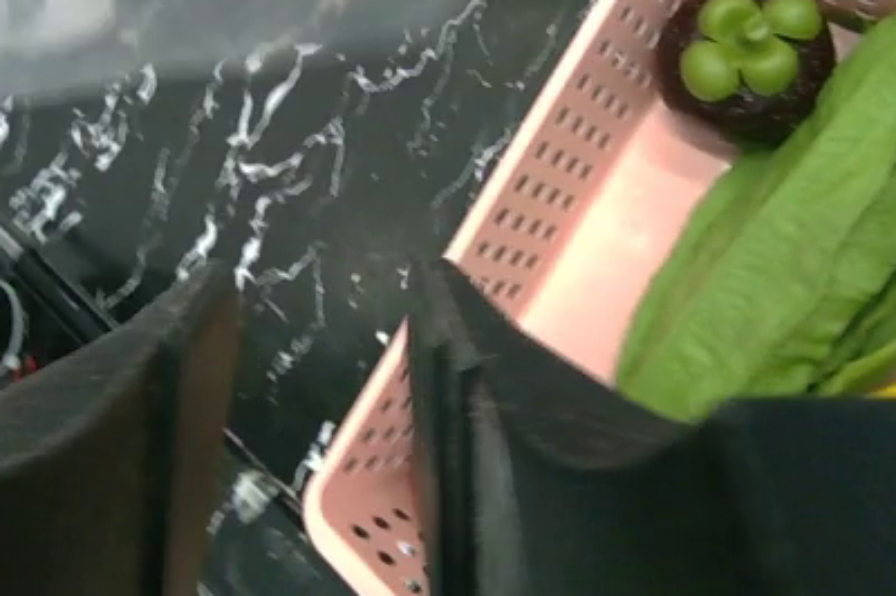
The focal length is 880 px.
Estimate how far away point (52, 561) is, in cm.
6.2
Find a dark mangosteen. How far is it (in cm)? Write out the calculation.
Location: (749, 50)
Endpoints: (673, 18), (818, 90)
Span in the image = √((818 - 673)² + (90 - 18)²) = 162 px
True span ≈ 5.7 cm
Distance from the camera = focal length × true span / span in the image = 880 × 5.7 / 162 = 31.0 cm
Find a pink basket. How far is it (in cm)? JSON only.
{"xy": [603, 173], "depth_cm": 38.0}
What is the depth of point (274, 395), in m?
0.467
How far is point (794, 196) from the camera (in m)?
0.292
